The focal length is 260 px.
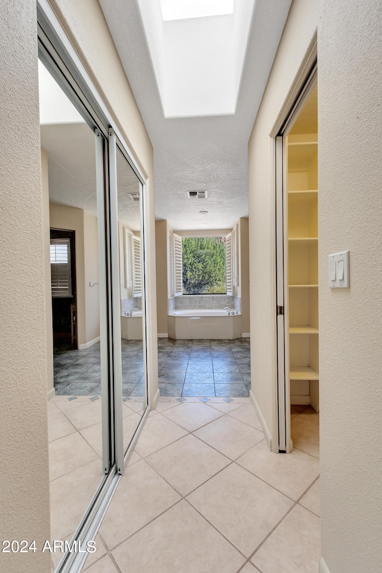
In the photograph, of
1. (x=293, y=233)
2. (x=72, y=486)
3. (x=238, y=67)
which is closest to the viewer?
(x=72, y=486)

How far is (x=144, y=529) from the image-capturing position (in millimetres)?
1229

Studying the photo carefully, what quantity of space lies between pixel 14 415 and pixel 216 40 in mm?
2571

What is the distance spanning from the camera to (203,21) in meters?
1.90

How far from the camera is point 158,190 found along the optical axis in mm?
3607

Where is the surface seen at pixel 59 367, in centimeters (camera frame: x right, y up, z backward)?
(-56, -35, -111)

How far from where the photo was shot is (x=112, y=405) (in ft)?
5.17

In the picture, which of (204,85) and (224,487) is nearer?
(224,487)

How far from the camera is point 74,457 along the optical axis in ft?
4.08

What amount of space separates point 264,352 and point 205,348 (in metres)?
2.60

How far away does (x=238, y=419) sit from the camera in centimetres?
221

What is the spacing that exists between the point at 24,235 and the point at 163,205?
3780 mm

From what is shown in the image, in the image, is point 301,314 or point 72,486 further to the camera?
point 301,314

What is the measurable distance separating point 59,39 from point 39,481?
1437 millimetres

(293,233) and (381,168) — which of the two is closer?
(381,168)

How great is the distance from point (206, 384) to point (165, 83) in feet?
9.43

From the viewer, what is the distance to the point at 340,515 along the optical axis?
870 millimetres

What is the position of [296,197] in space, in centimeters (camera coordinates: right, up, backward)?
(90, 75, -222)

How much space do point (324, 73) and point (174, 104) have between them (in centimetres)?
143

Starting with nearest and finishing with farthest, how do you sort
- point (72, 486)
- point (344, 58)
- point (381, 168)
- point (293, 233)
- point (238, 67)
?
point (381, 168)
point (344, 58)
point (72, 486)
point (238, 67)
point (293, 233)

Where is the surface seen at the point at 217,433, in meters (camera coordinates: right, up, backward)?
(0.21, -1.13, -2.02)

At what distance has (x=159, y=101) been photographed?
1881 mm

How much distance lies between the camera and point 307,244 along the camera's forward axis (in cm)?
232
